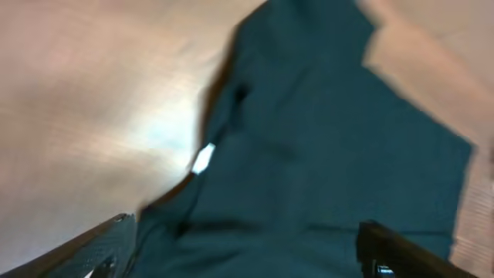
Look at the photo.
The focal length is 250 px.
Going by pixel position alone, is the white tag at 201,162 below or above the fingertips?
Above.
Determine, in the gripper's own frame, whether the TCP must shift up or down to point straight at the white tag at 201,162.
Down.
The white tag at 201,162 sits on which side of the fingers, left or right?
Left.
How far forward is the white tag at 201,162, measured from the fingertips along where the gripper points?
About 184 mm.
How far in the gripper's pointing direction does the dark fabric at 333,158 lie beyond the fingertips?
About 260 mm.
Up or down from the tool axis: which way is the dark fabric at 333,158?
Down.
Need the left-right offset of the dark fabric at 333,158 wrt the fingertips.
Right by 131 mm.
